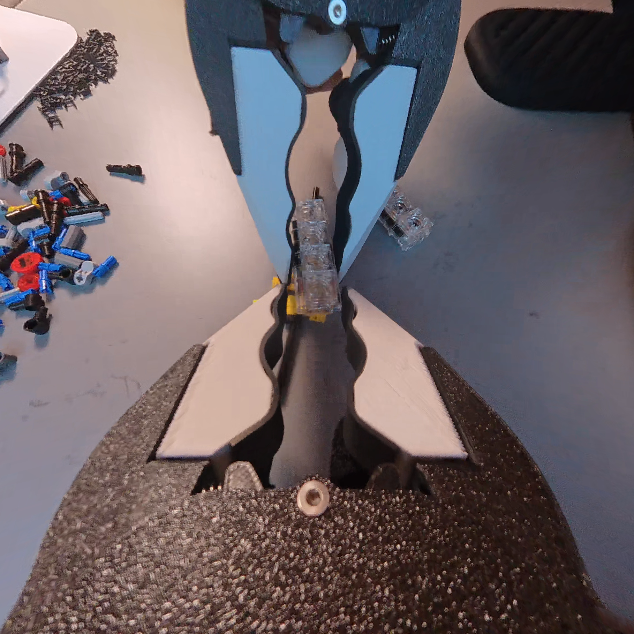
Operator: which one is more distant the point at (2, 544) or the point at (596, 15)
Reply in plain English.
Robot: Looking at the point at (2, 544) and the point at (596, 15), the one further back is the point at (596, 15).
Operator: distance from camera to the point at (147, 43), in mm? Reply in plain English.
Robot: Along the camera's viewing axis, the point at (147, 43) is 262 millimetres out.
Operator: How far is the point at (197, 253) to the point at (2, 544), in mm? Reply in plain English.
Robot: Going straight from the point at (197, 253) to the point at (2, 544) covers 174 millimetres.
